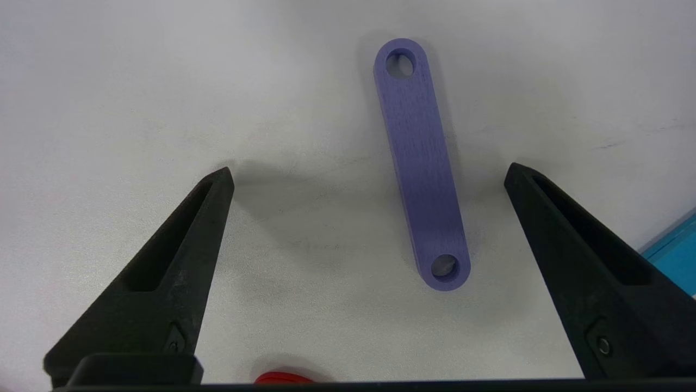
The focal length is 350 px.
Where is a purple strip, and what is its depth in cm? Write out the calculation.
Location: (406, 94)
Edge pixels: (394, 40), (450, 289)
Span in the image = √((450 - 394)² + (289 - 40)²) = 255 px
Physical span ≈ 8.8 cm
Distance from the camera = focal length · physical span / span in the image = 350 · 8.8 / 255 = 12.1 cm
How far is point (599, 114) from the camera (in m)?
0.12
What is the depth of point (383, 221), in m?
0.13
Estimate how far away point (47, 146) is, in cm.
13.0
